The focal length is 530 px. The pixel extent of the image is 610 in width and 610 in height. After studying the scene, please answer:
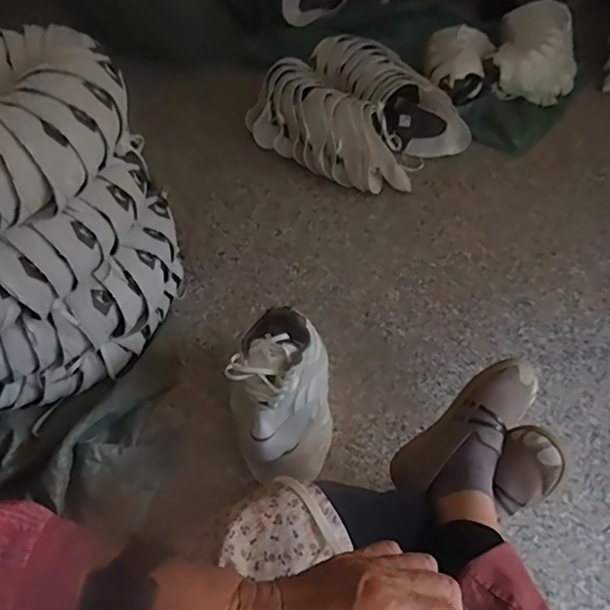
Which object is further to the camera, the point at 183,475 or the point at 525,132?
the point at 525,132

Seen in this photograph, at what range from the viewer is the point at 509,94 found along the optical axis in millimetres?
1389

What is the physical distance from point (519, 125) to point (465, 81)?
17.8 centimetres

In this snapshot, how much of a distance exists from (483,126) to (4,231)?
3.731ft

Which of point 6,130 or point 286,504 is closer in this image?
point 286,504

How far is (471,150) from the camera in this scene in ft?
4.298

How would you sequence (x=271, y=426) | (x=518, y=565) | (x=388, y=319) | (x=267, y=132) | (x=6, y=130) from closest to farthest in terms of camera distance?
(x=518, y=565)
(x=6, y=130)
(x=271, y=426)
(x=388, y=319)
(x=267, y=132)

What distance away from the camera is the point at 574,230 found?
1.156m

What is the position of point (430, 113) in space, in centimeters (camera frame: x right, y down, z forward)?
(30.1, -45.9, 126.2)

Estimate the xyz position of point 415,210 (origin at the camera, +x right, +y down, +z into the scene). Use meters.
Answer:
(0.250, -0.214, 1.193)

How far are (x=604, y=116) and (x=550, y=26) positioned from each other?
0.275 metres

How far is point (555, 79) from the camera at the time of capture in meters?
1.376

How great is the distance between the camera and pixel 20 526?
28.1cm

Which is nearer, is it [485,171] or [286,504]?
[286,504]

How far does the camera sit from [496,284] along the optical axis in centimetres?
106.5

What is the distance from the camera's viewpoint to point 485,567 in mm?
487

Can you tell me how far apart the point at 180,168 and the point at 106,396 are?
0.621 m

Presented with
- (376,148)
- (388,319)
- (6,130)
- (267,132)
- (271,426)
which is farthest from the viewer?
(267,132)

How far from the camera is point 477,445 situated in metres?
0.685

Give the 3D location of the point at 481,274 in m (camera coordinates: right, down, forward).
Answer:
(0.364, -0.062, 1.082)

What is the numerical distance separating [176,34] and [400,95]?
2.061 feet

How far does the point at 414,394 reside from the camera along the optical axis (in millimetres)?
921

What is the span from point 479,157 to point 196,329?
2.660 feet
